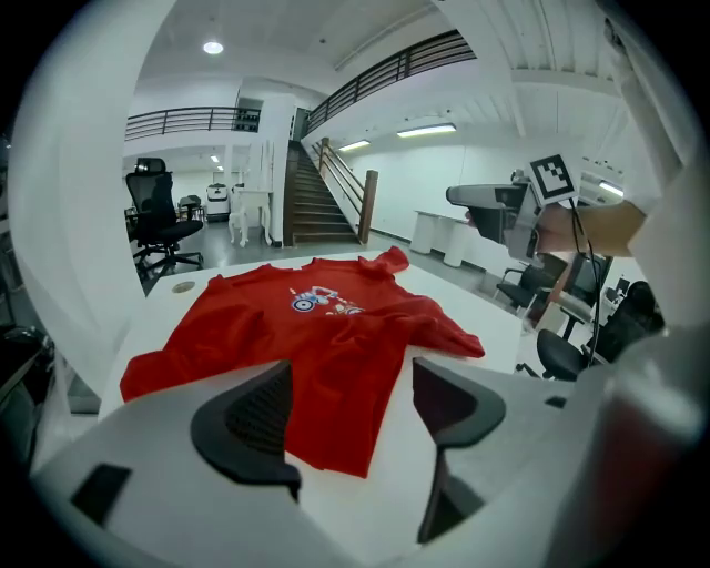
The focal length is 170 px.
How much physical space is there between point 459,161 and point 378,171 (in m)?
2.047

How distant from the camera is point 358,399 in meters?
0.154

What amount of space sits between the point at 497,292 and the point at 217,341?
2678mm

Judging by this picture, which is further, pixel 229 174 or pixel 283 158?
pixel 229 174

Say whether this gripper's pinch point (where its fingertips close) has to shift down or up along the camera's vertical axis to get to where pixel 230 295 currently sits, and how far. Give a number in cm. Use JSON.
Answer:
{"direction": "up", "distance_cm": 2.7}

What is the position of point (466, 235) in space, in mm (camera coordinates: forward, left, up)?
(2366, -1861, 735)

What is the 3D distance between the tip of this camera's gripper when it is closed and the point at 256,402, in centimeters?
7.3

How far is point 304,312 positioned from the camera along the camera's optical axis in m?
0.287

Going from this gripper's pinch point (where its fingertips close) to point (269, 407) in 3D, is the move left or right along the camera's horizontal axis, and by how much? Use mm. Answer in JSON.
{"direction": "left", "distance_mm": 45}

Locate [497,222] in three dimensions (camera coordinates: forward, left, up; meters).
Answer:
(0.212, -0.236, 0.095)

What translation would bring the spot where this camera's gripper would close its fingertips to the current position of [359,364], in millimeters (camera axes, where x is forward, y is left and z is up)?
(81, -2, -49)

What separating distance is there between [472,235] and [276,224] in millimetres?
3174

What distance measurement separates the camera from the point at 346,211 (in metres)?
3.405

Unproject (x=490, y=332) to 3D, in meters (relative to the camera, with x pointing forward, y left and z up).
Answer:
(0.294, -0.302, -0.112)

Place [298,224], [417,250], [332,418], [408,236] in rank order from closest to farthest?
[332,418] → [298,224] → [417,250] → [408,236]

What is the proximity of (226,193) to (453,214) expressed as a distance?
5566mm

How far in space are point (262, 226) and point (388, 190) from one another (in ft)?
9.804

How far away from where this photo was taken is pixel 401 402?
165 millimetres

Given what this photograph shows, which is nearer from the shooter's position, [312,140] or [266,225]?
[266,225]

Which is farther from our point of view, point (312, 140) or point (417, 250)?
point (312, 140)

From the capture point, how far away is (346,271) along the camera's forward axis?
473 mm

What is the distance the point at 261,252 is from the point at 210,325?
2.104m

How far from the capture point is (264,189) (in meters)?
2.178

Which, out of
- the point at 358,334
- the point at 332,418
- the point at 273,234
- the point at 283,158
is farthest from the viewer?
the point at 273,234

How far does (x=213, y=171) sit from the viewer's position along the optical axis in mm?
3551

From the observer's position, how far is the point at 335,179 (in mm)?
3481

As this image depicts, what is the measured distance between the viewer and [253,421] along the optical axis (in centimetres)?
5.0
